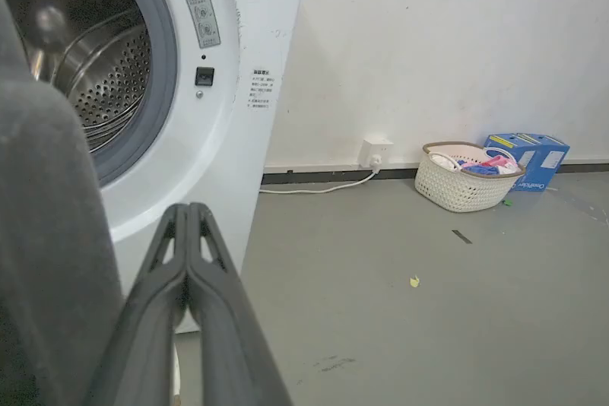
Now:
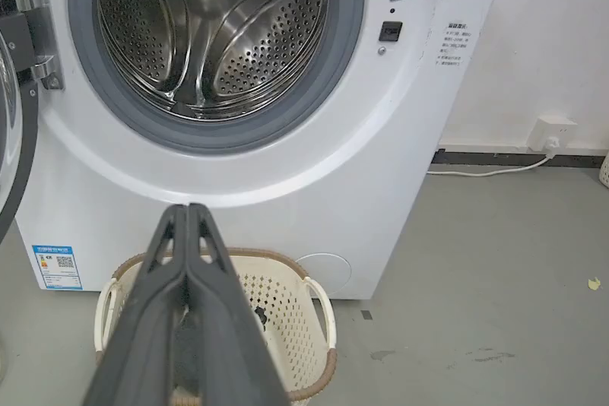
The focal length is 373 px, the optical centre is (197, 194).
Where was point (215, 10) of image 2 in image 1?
[57, 42]
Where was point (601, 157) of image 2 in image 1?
[414, 169]
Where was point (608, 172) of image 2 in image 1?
[421, 182]
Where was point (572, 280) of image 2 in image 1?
[396, 280]
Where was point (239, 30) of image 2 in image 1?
[85, 63]
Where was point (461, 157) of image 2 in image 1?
[306, 177]
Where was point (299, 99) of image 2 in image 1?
[126, 140]
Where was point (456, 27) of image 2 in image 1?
[260, 73]
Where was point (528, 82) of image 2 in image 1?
[352, 110]
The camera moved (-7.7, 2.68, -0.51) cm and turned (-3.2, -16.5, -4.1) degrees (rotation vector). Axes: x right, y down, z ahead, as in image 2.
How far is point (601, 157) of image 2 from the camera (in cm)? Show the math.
Same point in image 1: (414, 169)
Lens distortion: too large to triangulate
Estimated depth ≈ 105.8 cm
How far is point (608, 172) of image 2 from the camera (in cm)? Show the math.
Same point in image 1: (421, 182)
Lens distortion: too large to triangulate
Estimated depth ≈ 99.9 cm
